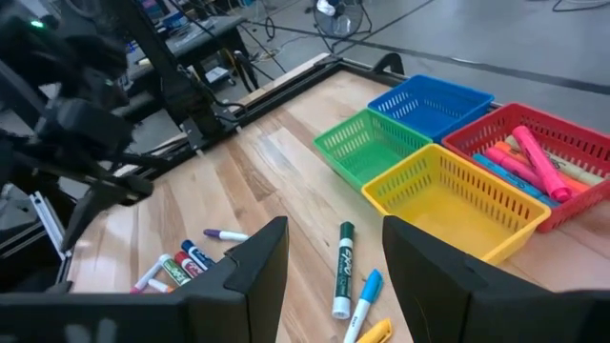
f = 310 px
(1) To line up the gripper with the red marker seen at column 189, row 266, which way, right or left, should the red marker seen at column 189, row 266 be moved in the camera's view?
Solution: Right
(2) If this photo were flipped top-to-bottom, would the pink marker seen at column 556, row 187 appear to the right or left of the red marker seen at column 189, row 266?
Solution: Right
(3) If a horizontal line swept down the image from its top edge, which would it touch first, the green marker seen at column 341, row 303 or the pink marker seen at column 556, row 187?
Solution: The pink marker
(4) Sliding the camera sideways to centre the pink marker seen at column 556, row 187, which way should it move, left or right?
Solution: Right
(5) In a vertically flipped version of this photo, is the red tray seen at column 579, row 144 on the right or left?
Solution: Right
